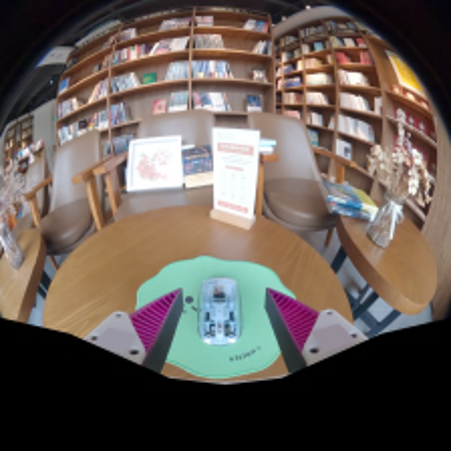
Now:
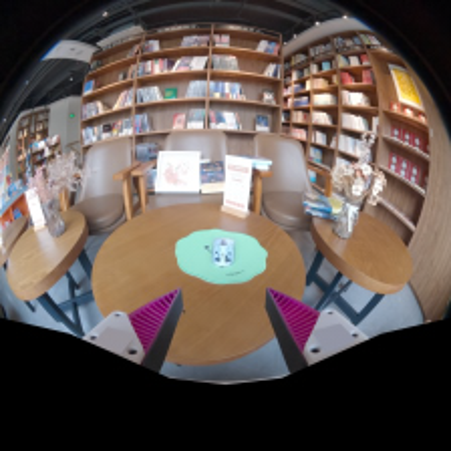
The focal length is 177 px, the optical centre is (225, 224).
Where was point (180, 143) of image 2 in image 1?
[156, 129]
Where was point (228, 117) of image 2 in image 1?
[214, 98]
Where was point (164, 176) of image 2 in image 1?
[137, 170]
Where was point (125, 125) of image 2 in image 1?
[101, 118]
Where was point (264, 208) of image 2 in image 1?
[268, 202]
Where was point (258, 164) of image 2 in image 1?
[260, 145]
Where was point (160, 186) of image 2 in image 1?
[133, 183]
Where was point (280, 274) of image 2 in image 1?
hidden
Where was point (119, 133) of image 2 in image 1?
[95, 128]
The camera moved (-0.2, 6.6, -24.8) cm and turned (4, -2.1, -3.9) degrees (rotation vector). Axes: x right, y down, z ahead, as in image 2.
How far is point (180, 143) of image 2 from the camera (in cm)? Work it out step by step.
Same point in image 1: (156, 129)
Lens distortion: too large to triangulate
Depth by eye ≈ 112.8 cm
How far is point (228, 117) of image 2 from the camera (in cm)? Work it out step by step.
Same point in image 1: (214, 98)
Lens distortion: too large to triangulate
Depth by eye ≈ 176.7 cm
